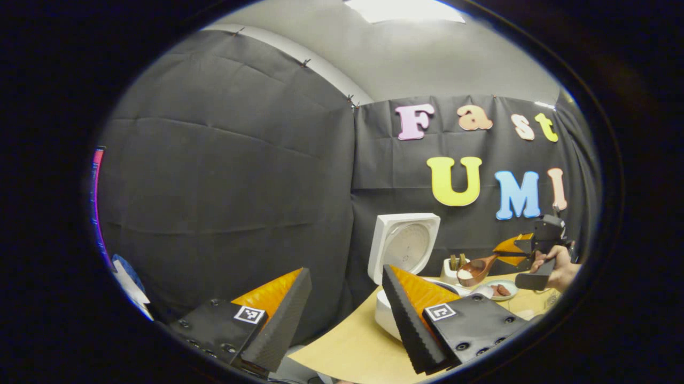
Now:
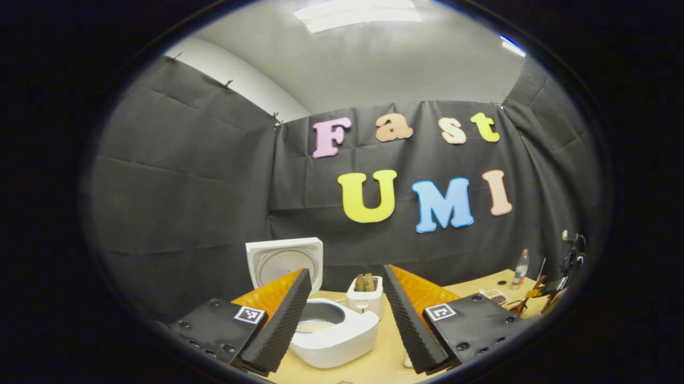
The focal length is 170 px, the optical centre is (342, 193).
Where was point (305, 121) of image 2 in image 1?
[385, 105]
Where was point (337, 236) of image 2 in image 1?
hidden
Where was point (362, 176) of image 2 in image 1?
[451, 160]
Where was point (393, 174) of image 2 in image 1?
[479, 161]
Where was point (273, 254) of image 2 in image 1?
[403, 228]
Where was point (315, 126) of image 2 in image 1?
[397, 109]
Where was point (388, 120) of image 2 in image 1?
[468, 111]
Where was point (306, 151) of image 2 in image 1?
[391, 133]
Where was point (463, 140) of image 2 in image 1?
[532, 136]
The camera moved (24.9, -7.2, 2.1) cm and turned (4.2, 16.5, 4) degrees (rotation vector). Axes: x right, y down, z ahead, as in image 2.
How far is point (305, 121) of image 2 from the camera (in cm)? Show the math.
Same point in image 1: (385, 105)
Lens distortion: too large to triangulate
Depth ≈ 128.0 cm
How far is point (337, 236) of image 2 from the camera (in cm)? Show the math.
Same point in image 1: hidden, so can't triangulate
Depth ≈ 97.2 cm
